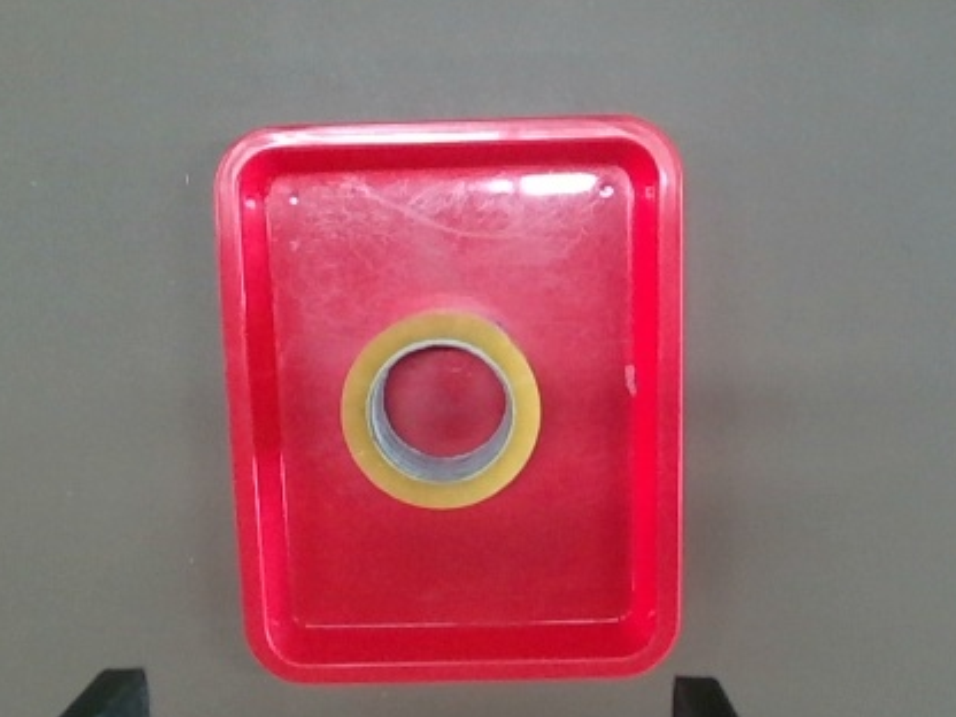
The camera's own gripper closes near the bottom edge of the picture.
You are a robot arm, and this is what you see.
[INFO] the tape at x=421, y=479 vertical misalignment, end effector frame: Down: 3.9 cm.
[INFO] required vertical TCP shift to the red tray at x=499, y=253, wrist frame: Up: 8.8 cm.
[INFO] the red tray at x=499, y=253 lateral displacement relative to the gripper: Right: 2.8 cm.
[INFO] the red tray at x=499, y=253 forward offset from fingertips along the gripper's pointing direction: 38.4 cm.
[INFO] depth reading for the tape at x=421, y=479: 50.5 cm.
